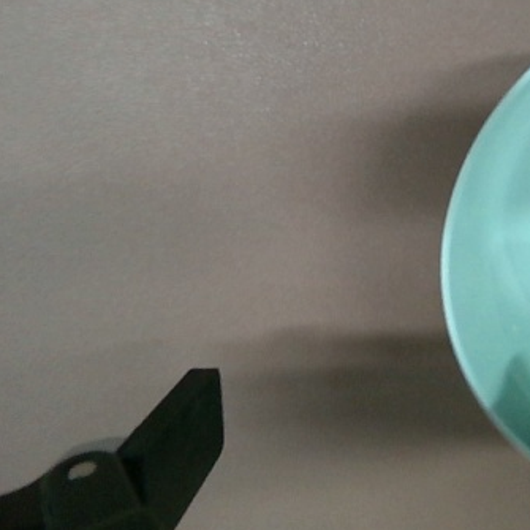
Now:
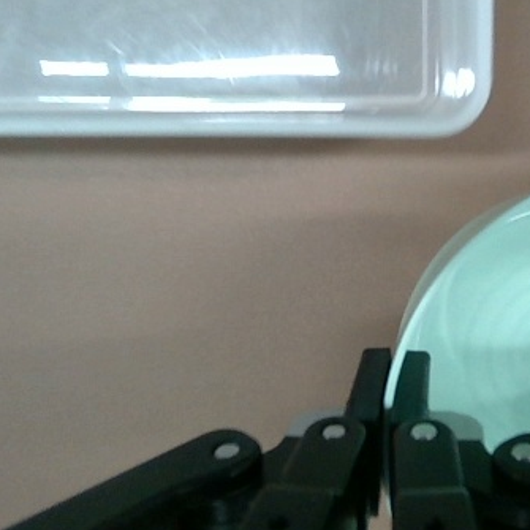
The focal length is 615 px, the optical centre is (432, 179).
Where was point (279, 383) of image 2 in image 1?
[243, 300]
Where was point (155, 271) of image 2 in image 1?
[45, 130]
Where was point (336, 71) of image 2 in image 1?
out of view
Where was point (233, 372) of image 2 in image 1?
[173, 284]
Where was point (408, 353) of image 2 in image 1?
on the gripper
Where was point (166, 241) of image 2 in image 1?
[58, 82]
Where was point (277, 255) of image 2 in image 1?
[230, 101]
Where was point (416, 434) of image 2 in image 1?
on the gripper
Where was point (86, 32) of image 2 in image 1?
out of view
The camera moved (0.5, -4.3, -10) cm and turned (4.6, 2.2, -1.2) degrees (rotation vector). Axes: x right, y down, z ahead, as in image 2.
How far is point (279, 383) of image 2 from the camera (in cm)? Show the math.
Match in image 1: (243, 300)
Lens distortion: small
Without the rotation = (243, 300) rotated by (-4.6, -2.2, 1.2) degrees = (210, 350)
Disparity in x = 210 − 279 = -69 px
Pixels from centre = 210 − 432 = -222 px
Depth = (focal length × move right − pixels from centre × move ahead) / disparity = (615 × 0.5 − (-222) × (-10)) / (-69) = (307.5 − 2220) / (-69) = -1912.5 / (-69) = 27.7 cm
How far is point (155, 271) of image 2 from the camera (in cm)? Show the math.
Match in image 1: (45, 130)
Lens distortion: small
Without the rotation = (45, 130) rotated by (-4.6, -2.2, 1.2) degrees = (13, 170)
Disparity in x = 13 − 155 = -142 px
Pixels from centre = 13 − 432 = -419 px
Depth = (focal length × move right − pixels from centre × move ahead) / disparity = (615 × 0.5 − (-419) × (-10)) / (-142) = (307.5 − 4190) / (-142) = -3882.5 / (-142) = 27.3 cm
